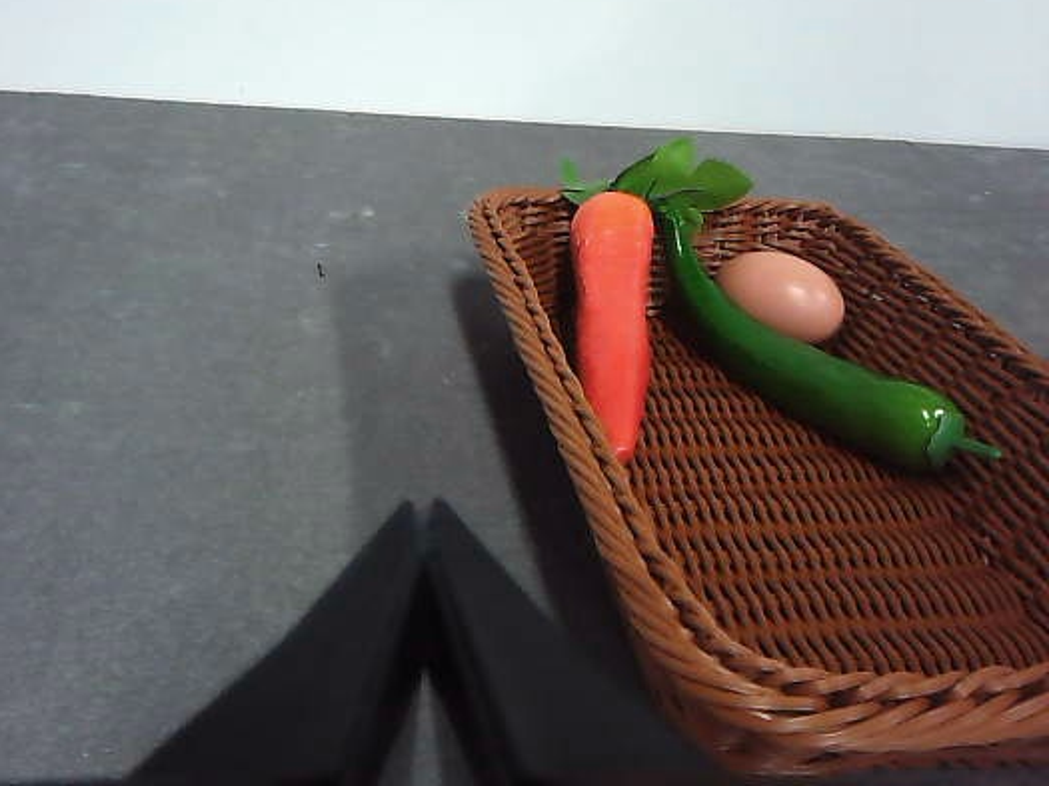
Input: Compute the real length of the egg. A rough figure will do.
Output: 6 centimetres
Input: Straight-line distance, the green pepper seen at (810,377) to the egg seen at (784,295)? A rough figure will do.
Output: 5 centimetres
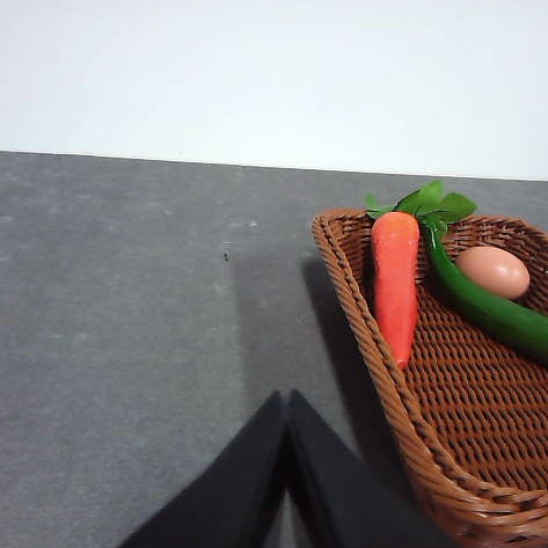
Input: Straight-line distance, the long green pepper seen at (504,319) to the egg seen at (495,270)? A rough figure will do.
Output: 5 centimetres
